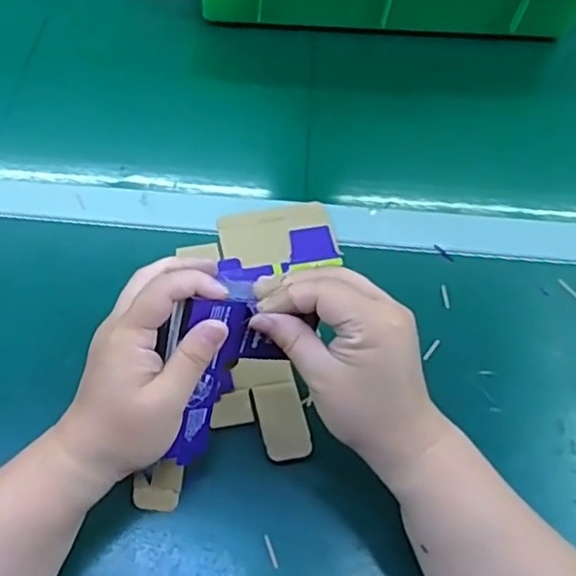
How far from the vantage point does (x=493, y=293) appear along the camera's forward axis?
1.689ft

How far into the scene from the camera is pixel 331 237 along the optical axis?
52.5cm

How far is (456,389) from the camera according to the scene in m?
0.476

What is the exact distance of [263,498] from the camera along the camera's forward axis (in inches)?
16.22

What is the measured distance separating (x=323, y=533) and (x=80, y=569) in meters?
0.156

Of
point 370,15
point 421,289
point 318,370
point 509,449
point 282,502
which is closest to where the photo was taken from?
point 318,370

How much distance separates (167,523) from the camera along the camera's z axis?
401 mm

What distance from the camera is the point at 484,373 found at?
48.4cm

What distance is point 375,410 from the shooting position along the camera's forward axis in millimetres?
346

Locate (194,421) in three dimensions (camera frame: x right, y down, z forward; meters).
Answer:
(-0.058, 0.082, 0.371)

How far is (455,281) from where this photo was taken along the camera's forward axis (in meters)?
0.516

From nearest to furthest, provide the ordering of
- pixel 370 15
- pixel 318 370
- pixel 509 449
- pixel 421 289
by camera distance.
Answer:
pixel 318 370
pixel 509 449
pixel 421 289
pixel 370 15

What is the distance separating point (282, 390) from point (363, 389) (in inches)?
4.53

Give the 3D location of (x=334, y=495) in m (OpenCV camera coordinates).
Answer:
(0.028, 0.135, 0.414)

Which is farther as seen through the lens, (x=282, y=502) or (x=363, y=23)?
(x=363, y=23)

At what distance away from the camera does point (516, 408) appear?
0.472m

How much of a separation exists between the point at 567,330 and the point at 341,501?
22.7 cm

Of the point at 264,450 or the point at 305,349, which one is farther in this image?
the point at 264,450

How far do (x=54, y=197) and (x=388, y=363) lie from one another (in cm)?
35.8

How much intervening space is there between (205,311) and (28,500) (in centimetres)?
14.4

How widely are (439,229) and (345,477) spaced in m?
0.228

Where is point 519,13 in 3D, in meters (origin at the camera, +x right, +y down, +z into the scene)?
(0.225, -0.275, 0.652)

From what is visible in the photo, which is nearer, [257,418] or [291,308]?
[291,308]
